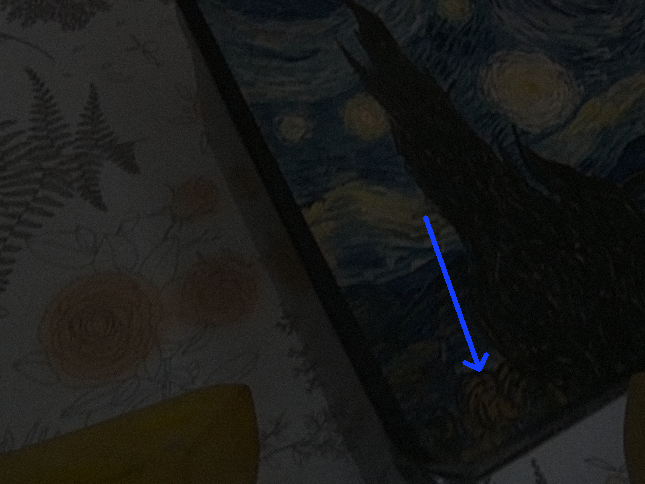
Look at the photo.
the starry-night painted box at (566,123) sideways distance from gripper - right: 4.0 centimetres
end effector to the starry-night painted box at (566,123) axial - 12.9 centimetres
